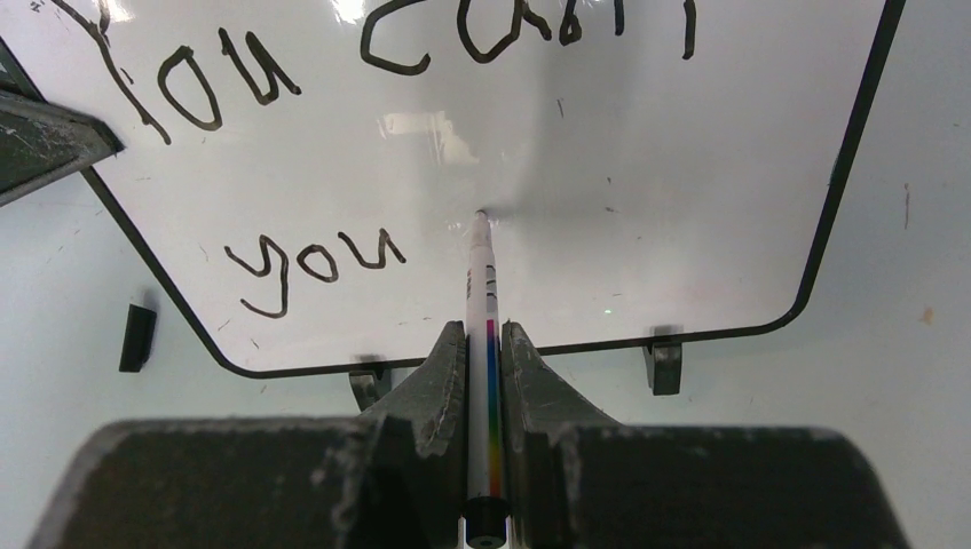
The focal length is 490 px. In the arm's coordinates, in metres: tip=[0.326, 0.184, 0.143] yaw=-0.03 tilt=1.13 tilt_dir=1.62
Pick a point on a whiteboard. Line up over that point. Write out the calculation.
Whiteboard: at (638, 134)
Where the gripper would land: (487, 333)
Gap right in the picture ≈ 0.052 m
Gap up in the picture ≈ 0.073 m
Picture right, in the arm's axes = (cos(yaw), sin(yaw)) = (cos(-0.03), sin(-0.03)) = (1.000, -0.030)
Picture up, in the arm's axes = (-sin(yaw), cos(yaw)) = (0.030, 1.000)
Move = gap right · picture right + gap up · picture up = 0.052 · (1.000, -0.030) + 0.073 · (0.030, 1.000) = (0.054, 0.071) m
Target = tip + move = (0.326, 0.184) + (0.054, 0.071) = (0.380, 0.255) m
Distance to move = √(0.054² + 0.071²) = 0.089 m
Lined up before the move (within 0.02 m)? 0.089 ≥ 0.02, so no
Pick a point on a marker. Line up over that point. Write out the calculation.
Marker: at (487, 506)
Where the gripper would land: (487, 333)
Gap right in the picture ≈ 0.010 m
Gap up in the picture ≈ -0.038 m
Picture right, in the arm's axes = (cos(yaw), sin(yaw)) = (cos(-0.03), sin(-0.03)) = (1.000, -0.030)
Picture up, in the arm's axes = (-sin(yaw), cos(yaw)) = (0.030, 1.000)
Move = gap right · picture right + gap up · picture up = 0.010 · (1.000, -0.030) + (-0.038) · (0.030, 1.000) = (0.009, -0.038) m
Target = tip + move = (0.326, 0.184) + (0.009, -0.038) = (0.335, 0.146) m
Distance to move = √(0.009² + (-0.038)²) = 0.039 m
Lined up before the move (within 0.02 m)? 0.039 ≥ 0.02, so no
